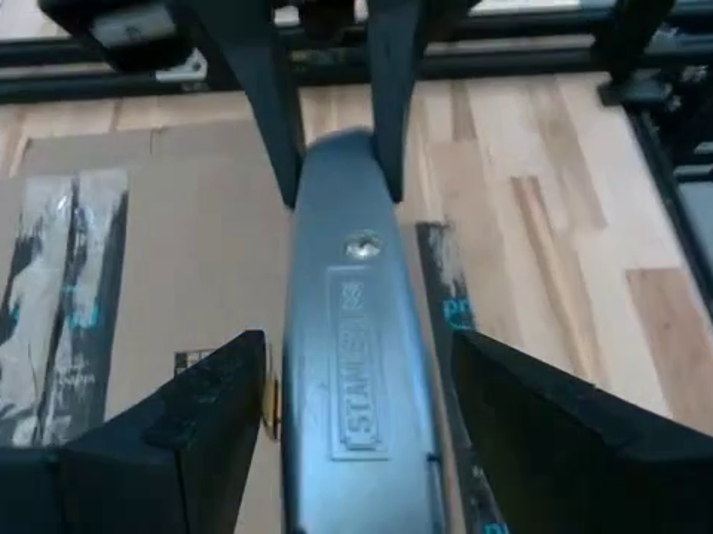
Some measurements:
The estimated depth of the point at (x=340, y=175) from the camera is 13.8cm.
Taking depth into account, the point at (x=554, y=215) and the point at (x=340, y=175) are 32.5cm apart.
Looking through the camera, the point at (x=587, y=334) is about 36.8cm away.
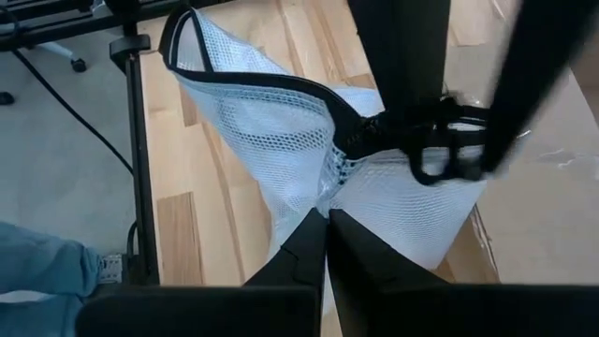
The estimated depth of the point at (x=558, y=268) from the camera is 21.6cm.
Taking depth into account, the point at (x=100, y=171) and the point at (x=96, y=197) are 12.0cm apart.
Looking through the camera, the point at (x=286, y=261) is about 6.6cm away.
